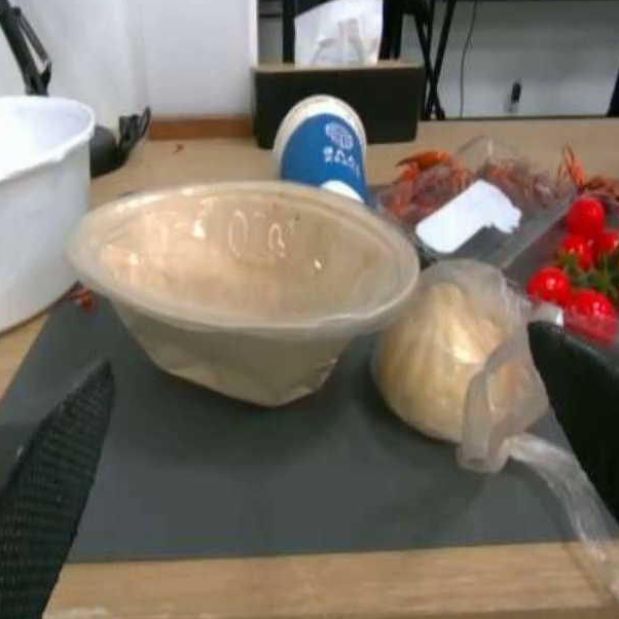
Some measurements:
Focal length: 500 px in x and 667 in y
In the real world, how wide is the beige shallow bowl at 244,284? approx. 5.3 inches
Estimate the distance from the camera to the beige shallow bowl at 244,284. approx. 13.1 inches
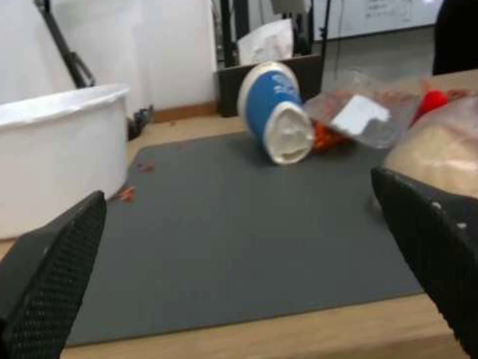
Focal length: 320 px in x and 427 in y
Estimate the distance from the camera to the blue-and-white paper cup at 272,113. approx. 14.7 inches
